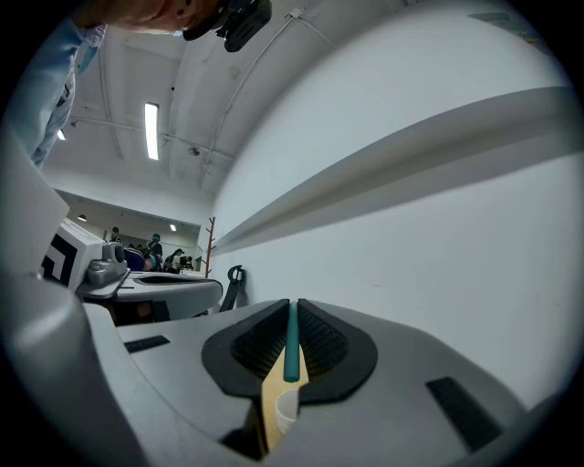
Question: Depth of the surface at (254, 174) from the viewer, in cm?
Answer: 112.8 cm

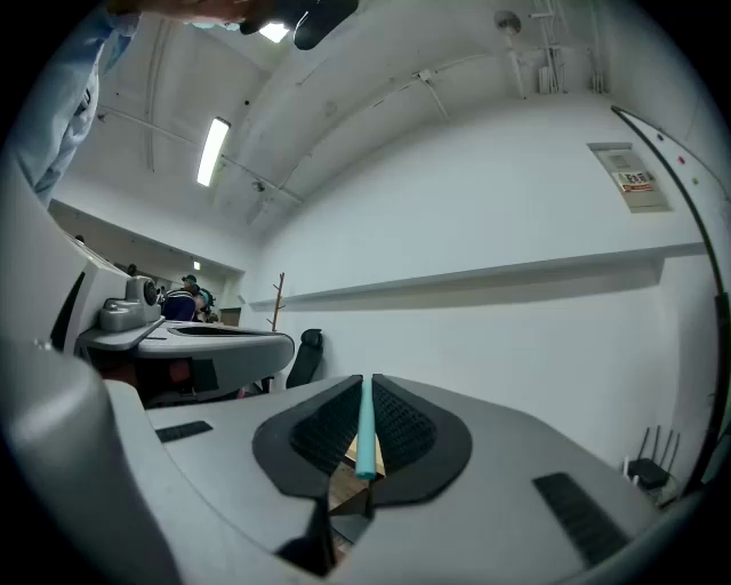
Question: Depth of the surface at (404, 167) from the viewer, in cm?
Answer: 130.1 cm

